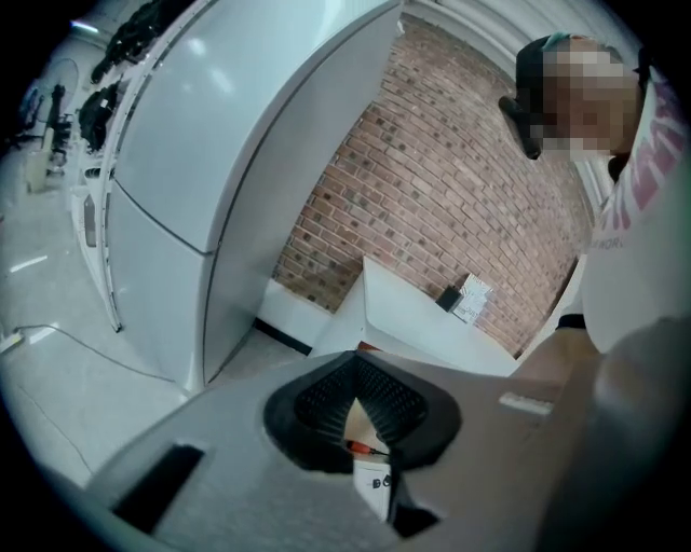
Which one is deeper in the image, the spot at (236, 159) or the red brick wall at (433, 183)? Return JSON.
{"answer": "red brick wall at (433, 183)"}
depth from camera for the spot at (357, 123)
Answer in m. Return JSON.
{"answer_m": 0.659}
